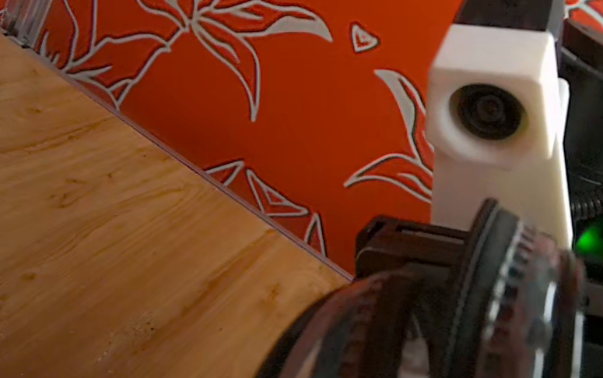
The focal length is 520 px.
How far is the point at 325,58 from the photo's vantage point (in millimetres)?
744

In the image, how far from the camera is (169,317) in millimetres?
558

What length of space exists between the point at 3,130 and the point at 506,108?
2.135 feet

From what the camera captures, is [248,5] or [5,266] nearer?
[5,266]

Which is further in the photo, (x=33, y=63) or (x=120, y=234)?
(x=33, y=63)

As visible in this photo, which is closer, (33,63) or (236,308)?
(236,308)

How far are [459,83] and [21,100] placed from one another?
69.6cm

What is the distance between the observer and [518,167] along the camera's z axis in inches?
4.99

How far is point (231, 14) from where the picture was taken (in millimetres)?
778

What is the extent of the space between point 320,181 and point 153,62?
0.979 ft

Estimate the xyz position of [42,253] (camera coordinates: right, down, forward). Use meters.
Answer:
(-0.220, 0.048, 0.556)

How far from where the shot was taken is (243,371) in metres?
0.542

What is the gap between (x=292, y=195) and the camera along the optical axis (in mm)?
828

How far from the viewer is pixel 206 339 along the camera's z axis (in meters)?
0.556

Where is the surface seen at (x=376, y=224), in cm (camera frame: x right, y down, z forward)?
(2.3, 0.9, 15.4)

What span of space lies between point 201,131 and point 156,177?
154 millimetres

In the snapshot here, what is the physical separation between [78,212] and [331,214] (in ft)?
1.096

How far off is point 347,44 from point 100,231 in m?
0.363

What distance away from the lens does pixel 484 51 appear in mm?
121

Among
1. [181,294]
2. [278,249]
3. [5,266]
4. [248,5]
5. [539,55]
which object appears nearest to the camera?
[539,55]

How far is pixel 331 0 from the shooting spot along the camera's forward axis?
28.20 inches

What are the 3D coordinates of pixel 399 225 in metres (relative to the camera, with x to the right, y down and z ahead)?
(0.029, 0.009, 0.150)

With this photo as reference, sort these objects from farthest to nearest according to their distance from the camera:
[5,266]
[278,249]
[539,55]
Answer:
1. [278,249]
2. [5,266]
3. [539,55]
